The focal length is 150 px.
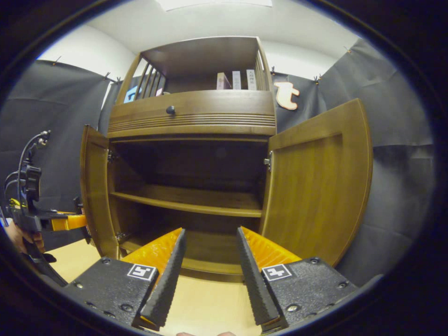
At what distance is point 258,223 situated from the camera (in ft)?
1.488

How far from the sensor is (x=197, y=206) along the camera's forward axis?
434mm

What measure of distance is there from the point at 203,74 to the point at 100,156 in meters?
0.771

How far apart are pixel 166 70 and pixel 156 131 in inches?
25.04

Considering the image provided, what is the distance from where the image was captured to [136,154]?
58.7 cm

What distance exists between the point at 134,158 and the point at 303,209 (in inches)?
25.63

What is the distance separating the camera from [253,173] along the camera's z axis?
71.9 centimetres

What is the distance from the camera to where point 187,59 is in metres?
0.586

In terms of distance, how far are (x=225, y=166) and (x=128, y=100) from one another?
0.912 metres

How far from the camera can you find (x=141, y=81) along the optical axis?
495 mm

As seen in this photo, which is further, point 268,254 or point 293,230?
point 293,230

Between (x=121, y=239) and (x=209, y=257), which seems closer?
(x=121, y=239)

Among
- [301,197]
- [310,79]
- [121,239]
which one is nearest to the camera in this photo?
[301,197]

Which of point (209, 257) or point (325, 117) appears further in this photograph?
point (209, 257)

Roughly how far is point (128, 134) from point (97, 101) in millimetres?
949

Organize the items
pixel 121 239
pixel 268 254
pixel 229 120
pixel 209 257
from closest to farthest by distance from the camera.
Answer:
pixel 268 254, pixel 229 120, pixel 121 239, pixel 209 257

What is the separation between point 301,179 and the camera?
0.701ft

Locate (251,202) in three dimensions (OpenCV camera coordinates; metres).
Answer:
(0.102, 0.137, 0.514)

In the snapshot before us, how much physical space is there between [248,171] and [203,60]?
0.716 meters

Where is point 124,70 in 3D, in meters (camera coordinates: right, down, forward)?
(-0.891, -1.054, 0.875)

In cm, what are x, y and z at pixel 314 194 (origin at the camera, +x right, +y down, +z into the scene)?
(12.3, 3.9, 17.3)

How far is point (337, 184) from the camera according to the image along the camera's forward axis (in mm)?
129

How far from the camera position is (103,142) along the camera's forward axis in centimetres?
35.0
